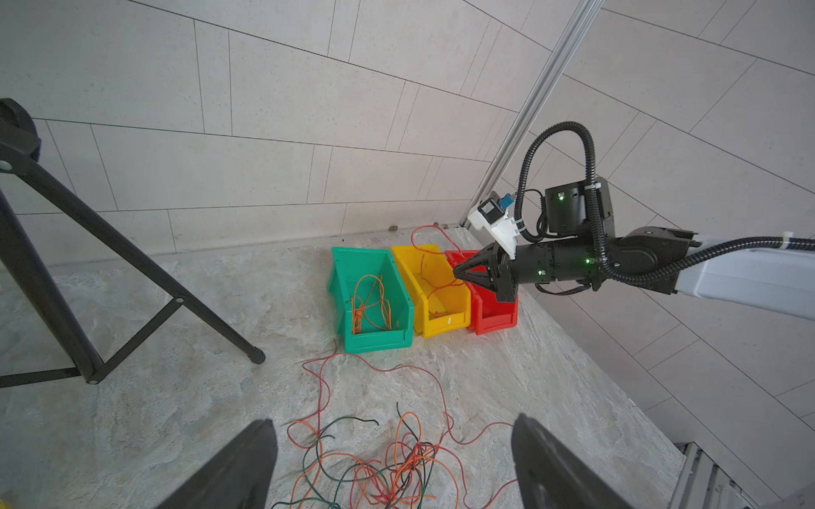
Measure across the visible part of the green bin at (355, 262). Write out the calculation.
Physical size ≈ 18.3 cm
Edges: (364, 249), (377, 350)
Size in the image = √((377 − 364)² + (350 − 249)²) = 102 px
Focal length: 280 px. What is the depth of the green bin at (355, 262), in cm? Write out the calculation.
Distance from the camera = focal length × physical size ÷ size in the image = 280 × 18.3 ÷ 102 = 50.2 cm
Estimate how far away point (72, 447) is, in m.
0.29
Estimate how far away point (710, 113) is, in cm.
51.0
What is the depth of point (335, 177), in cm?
59.4
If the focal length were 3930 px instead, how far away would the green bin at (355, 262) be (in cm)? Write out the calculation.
Distance from the camera = focal length × physical size ÷ size in the image = 3930 × 18.3 ÷ 102 = 705.1 cm
